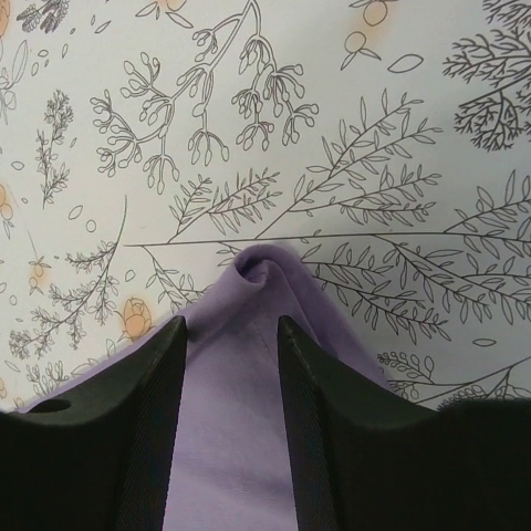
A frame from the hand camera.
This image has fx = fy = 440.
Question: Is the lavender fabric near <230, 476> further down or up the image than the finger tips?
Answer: down

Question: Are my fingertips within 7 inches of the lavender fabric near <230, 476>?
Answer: yes

